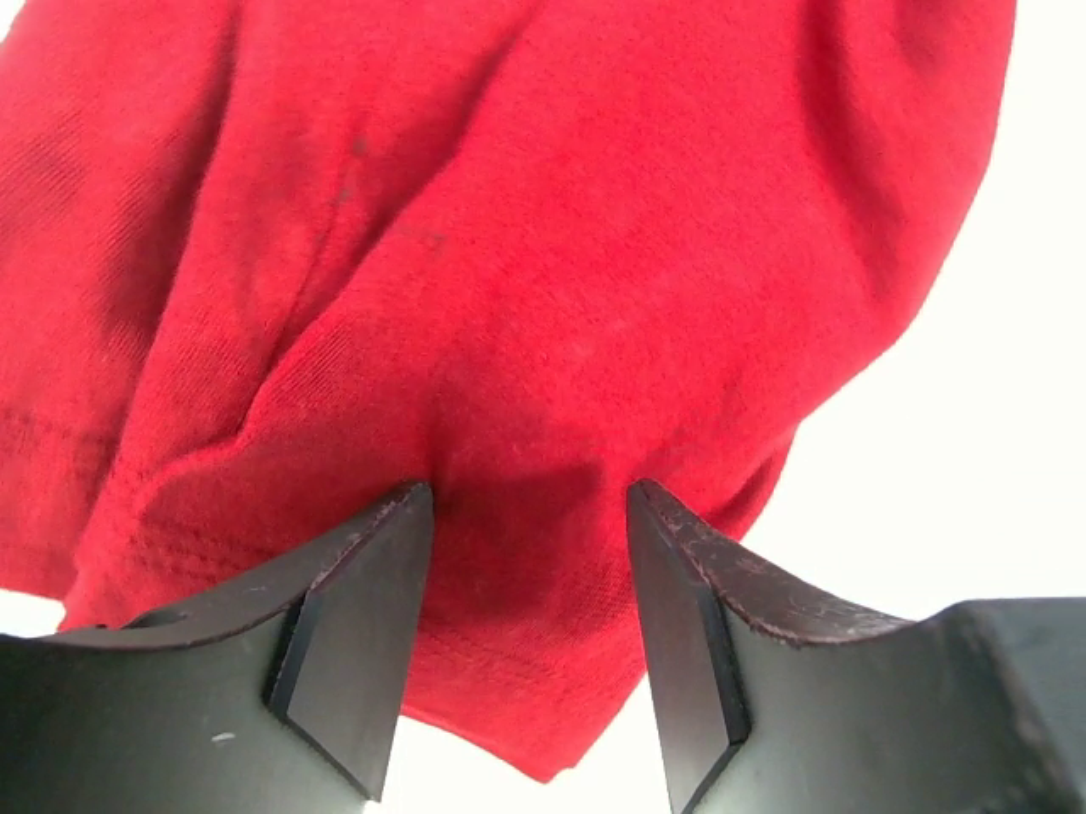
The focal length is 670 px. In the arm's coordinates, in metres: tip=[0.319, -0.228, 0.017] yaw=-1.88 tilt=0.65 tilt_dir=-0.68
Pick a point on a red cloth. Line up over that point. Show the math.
Red cloth: pixel (526, 255)
Where the gripper would land: (521, 488)
Gap right in the picture ≈ 0.001 m
Gap up in the picture ≈ 0.052 m
Picture right, in the arm's axes = (cos(yaw), sin(yaw)) = (cos(-1.88), sin(-1.88)) = (-0.304, -0.953)
Picture up, in the arm's axes = (-sin(yaw), cos(yaw)) = (0.953, -0.304)
Move = gap right × picture right + gap up × picture up = 0.001 × (-0.304, -0.953) + 0.052 × (0.953, -0.304) = (0.049, -0.017) m
Goal = tip + move = (0.319, -0.228) + (0.049, -0.017) = (0.368, -0.245) m
Distance to move = √(0.049² + (-0.017)²) = 0.052 m
Lined up before the move (within 0.02 m)? 0.052 ≥ 0.02, so no
